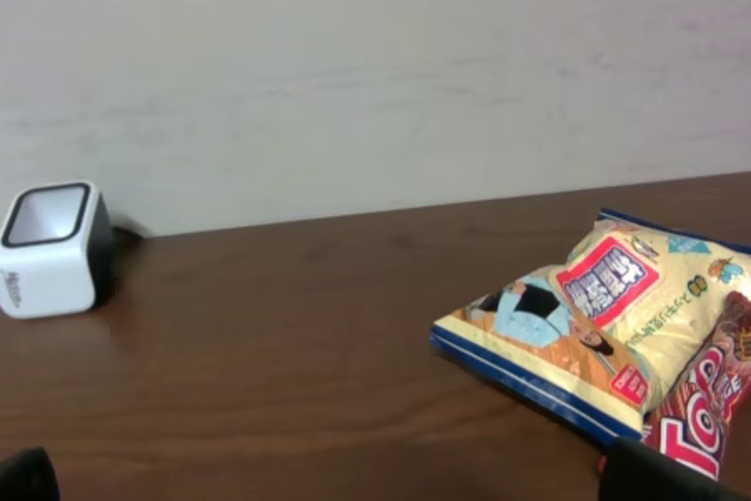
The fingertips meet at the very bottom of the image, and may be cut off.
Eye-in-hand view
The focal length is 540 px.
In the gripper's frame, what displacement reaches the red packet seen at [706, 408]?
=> Right: 20.7 centimetres, down: 10.2 centimetres and forward: 16.5 centimetres
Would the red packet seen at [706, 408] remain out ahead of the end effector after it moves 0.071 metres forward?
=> Yes
